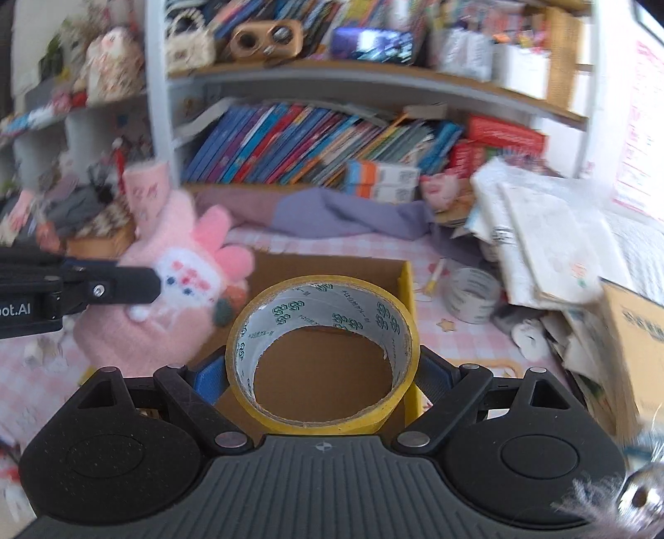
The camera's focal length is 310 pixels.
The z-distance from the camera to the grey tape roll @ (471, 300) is 38.3 cm.
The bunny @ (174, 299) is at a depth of 15.2 cm.
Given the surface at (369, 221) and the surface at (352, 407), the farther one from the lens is the surface at (369, 221).
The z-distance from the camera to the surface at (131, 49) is 48.0 cm.
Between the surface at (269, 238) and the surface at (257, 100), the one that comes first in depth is the surface at (269, 238).
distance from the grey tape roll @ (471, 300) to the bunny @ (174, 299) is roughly 36.3 cm
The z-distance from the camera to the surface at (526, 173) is 49.0 cm.
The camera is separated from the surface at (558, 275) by 35.4 cm.
